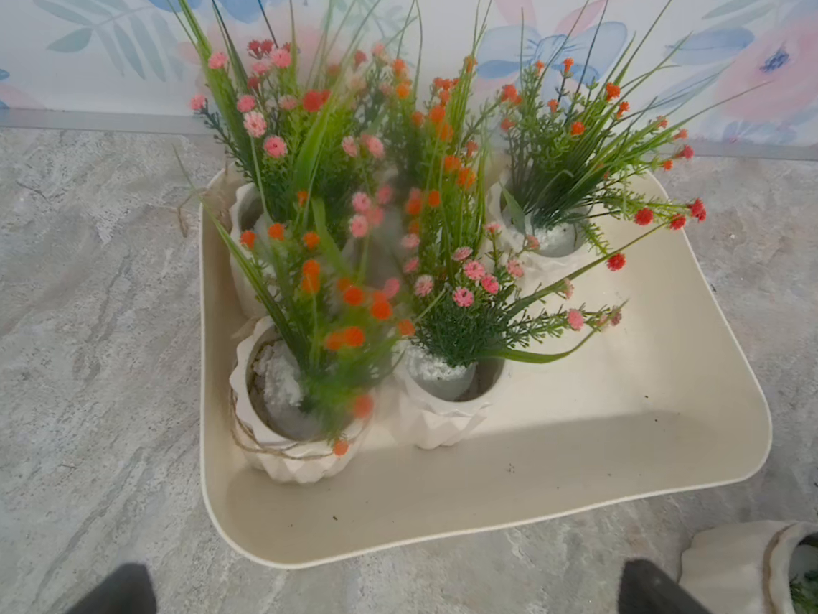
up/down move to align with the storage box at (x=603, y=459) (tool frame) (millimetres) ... 174 down
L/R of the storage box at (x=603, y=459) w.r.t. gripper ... right
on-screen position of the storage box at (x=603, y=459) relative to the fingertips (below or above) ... above
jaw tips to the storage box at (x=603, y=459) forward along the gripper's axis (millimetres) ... 215
